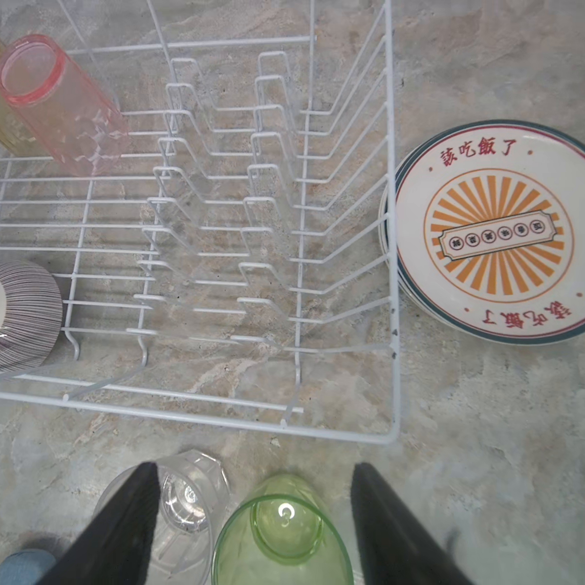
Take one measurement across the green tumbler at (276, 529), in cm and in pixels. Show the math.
Physical size ≈ 6.9 cm
Opposite edges: (222, 529), (335, 529)
Size in the image = 335 - 222 = 113 px
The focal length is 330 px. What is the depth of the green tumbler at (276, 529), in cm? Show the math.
Depth = focal length × physical size / size in the image = 330 × 6.9 / 113 = 20.2 cm
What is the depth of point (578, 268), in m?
0.25
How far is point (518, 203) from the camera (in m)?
0.28
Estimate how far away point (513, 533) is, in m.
0.25
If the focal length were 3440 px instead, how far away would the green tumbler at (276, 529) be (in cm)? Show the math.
Depth = focal length × physical size / size in the image = 3440 × 6.9 / 113 = 210.1 cm
